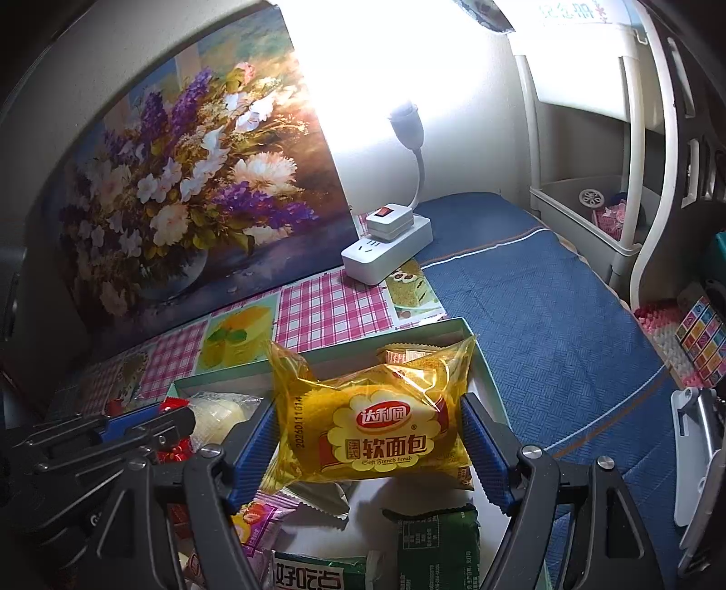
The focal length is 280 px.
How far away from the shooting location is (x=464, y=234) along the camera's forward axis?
335mm

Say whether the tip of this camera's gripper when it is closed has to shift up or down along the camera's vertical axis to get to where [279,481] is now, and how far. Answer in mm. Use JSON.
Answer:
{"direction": "down", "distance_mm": 33}

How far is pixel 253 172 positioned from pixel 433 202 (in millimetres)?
285

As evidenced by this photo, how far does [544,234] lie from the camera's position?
0.291 metres

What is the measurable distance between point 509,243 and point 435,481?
0.279 metres

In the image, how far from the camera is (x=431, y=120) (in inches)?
13.78

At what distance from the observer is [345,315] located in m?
0.287

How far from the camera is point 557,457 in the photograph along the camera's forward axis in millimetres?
135

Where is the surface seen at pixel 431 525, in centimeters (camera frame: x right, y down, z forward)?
(3.3, 10.7, 11.3)

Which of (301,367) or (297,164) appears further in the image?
(297,164)

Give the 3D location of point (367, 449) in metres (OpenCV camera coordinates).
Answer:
(0.000, 0.048, 0.096)

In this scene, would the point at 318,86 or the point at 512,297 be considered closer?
the point at 512,297

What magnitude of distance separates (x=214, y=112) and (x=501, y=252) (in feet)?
1.311

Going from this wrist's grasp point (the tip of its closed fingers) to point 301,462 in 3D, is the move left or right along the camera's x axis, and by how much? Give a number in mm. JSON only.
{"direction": "left", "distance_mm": 27}

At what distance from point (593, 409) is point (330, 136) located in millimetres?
456

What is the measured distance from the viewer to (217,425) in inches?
6.97

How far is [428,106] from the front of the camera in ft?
1.095

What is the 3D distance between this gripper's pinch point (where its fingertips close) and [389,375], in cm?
2.4

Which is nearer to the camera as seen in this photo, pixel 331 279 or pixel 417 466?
pixel 417 466

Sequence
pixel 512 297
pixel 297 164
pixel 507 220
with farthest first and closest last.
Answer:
1. pixel 507 220
2. pixel 297 164
3. pixel 512 297

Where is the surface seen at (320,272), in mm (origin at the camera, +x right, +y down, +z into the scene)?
(-63, -62, 359)

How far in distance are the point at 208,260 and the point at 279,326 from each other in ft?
0.503

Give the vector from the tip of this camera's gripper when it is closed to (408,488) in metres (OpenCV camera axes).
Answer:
(0.025, 0.071, 0.025)

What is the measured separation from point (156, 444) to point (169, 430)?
0.023 metres

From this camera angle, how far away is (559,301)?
22.0cm

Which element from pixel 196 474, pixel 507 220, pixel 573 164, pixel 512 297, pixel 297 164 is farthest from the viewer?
pixel 573 164

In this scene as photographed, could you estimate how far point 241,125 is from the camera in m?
0.257
